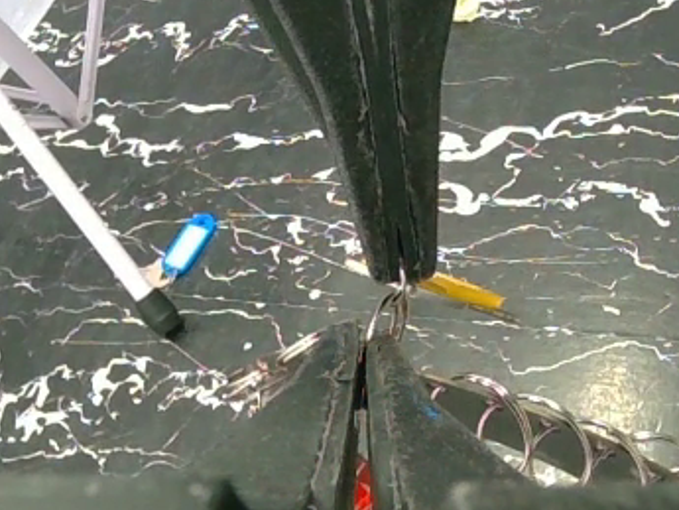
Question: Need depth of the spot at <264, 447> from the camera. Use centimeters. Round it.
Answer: ~9 centimeters

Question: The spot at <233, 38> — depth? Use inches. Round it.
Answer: ~25 inches

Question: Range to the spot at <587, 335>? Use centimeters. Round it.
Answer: ~36 centimeters

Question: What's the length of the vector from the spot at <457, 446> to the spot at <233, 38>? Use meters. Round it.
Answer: ~0.59 meters

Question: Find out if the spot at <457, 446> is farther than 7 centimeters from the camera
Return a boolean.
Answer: True

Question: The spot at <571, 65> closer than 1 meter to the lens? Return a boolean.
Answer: True

